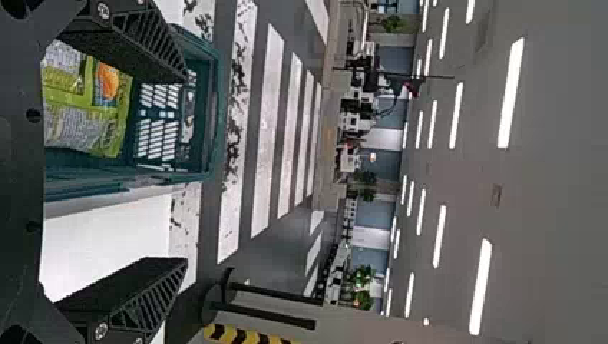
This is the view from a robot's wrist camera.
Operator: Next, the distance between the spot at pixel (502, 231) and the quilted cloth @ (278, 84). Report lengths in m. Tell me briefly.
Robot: I can't answer that: there isn't a quilted cloth in the photo.
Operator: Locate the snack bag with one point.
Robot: (82, 108)
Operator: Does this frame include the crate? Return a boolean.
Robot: true
